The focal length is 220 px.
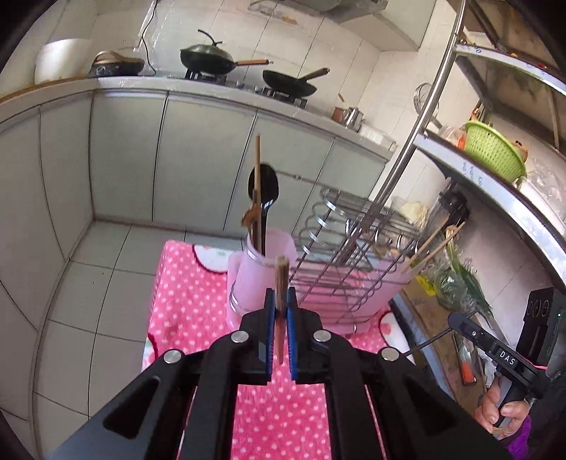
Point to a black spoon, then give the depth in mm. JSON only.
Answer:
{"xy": [264, 191], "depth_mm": 243}

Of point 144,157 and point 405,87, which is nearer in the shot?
point 144,157

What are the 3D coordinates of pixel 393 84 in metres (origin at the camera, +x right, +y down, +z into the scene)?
(0.739, -1.026, 1.021)

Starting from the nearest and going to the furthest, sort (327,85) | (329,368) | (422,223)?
(329,368)
(422,223)
(327,85)

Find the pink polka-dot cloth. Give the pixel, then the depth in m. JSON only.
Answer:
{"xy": [184, 304], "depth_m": 0.314}

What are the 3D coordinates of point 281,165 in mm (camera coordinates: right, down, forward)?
(3, -358, 1004)

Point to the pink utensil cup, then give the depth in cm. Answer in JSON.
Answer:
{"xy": [262, 272], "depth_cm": 24.3}

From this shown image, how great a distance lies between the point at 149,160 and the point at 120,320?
69.4 cm

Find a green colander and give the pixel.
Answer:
(492,156)

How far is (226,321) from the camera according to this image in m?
0.325

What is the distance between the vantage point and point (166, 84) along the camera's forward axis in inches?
24.20

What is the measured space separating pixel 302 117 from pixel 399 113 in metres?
0.669

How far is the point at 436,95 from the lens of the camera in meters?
0.427

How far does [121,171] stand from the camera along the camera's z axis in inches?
31.29

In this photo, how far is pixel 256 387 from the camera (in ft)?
0.845

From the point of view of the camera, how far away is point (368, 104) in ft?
4.128

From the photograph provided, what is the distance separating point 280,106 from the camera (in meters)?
0.804

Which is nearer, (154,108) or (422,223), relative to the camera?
(422,223)

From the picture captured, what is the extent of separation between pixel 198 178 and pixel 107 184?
0.499 m

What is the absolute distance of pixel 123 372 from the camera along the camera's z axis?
492mm

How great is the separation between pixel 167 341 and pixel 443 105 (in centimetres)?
135.2

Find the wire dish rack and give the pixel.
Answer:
(347, 248)

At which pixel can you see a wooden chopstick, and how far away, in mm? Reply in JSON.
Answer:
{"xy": [282, 274], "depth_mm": 104}
